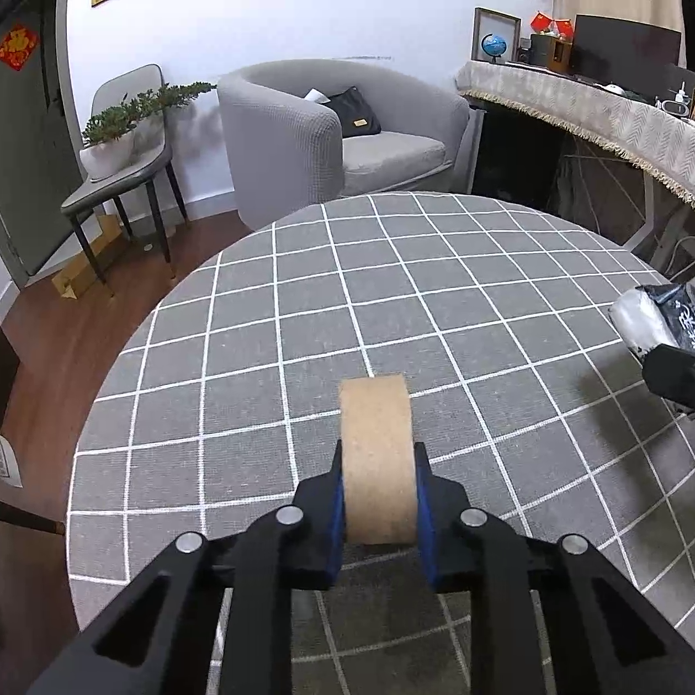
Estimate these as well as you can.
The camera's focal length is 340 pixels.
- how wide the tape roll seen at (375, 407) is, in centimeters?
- 2.0 centimeters
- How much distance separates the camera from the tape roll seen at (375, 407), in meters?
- 0.103 meters
